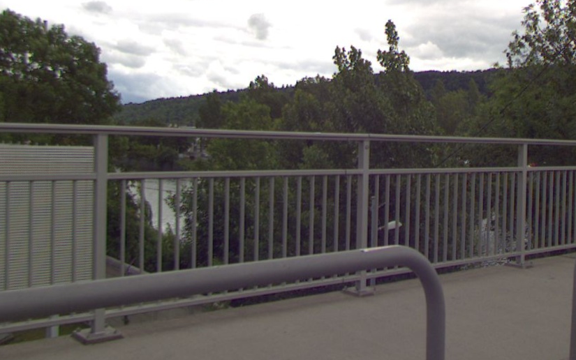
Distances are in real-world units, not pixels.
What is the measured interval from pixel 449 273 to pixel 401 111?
5.32 m

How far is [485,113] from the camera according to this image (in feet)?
52.5

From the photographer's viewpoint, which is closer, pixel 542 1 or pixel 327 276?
pixel 542 1

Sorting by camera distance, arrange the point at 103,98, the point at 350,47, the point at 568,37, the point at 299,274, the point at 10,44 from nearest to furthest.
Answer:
1. the point at 568,37
2. the point at 350,47
3. the point at 299,274
4. the point at 10,44
5. the point at 103,98

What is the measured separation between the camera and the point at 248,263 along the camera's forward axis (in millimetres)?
33738

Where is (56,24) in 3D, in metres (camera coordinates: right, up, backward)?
(-14.11, 9.26, -43.89)

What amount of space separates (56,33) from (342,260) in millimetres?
29531

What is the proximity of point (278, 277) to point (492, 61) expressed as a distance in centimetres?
1664

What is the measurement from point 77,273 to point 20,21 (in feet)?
91.2

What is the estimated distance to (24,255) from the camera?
19413mm

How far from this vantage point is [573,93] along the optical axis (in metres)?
14.6

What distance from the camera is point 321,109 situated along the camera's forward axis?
89.2 feet

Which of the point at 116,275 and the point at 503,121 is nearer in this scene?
the point at 503,121

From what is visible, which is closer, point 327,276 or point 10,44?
point 327,276

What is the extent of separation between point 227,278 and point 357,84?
14028mm

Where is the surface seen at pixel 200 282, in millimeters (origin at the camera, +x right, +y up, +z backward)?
(-4194, -4784, -34761)

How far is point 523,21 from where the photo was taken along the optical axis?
16.0 m

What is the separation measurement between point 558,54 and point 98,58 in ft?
121

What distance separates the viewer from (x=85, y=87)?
43.4 meters

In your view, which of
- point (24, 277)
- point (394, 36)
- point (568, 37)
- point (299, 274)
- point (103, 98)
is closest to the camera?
point (568, 37)

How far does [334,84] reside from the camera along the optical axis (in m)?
27.4

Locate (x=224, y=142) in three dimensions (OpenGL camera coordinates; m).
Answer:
(-3.41, 2.00, -38.86)

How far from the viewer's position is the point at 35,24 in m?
42.6
